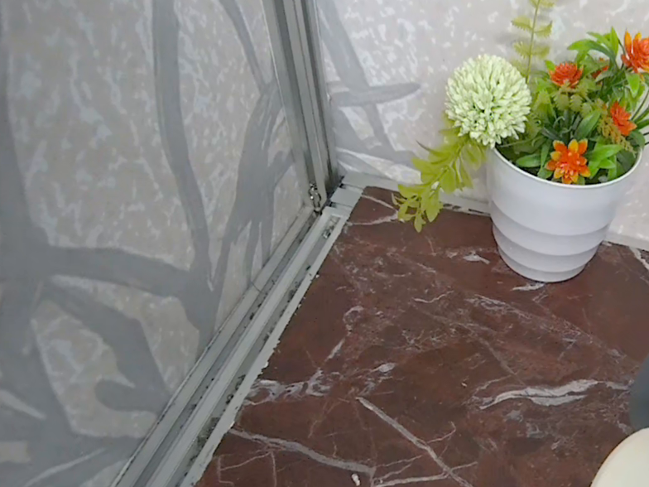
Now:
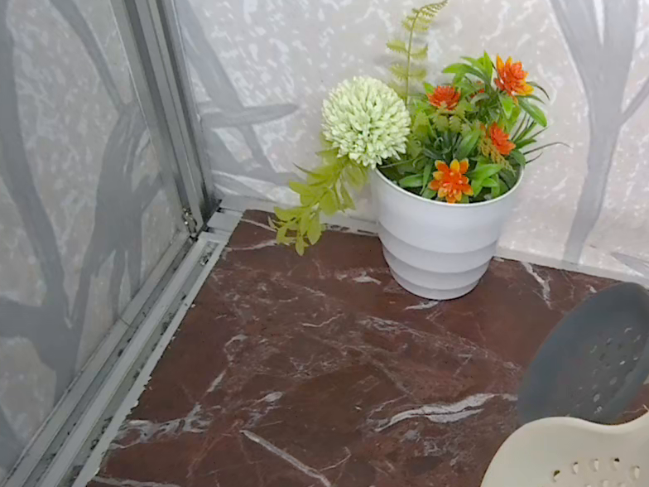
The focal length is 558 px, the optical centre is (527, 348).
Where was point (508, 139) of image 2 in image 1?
[629, 119]
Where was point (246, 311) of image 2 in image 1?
[363, 283]
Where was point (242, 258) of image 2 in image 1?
[362, 233]
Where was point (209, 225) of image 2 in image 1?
[332, 200]
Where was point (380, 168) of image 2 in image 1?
[498, 148]
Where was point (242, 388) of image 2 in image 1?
[358, 356]
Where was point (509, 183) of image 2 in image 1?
[626, 165]
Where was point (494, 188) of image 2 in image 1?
[611, 170]
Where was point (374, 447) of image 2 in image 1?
[478, 424]
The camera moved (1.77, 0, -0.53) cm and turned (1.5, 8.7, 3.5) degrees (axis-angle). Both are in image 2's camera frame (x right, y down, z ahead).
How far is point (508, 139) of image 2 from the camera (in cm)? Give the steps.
Same point in image 1: (629, 119)
Lens distortion: small, but non-square pixels can throw off triangulation
Depth by eye ≈ 43.4 cm
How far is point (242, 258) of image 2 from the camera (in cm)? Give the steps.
Same point in image 1: (362, 233)
Lens distortion: small, but non-square pixels can throw off triangulation
Depth by eye ≈ 50.0 cm
